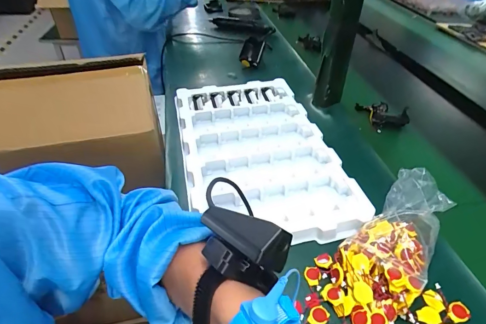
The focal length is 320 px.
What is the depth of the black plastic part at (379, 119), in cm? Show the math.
Edges: (355, 109), (408, 106)
Physical size ≈ 10.9 cm
Size in pixels = sqrt((408 - 355)^2 + (109 - 106)^2) = 53 px
Depth = focal length * physical size / size in pixels = 320 * 10.9 / 53 = 65.8 cm
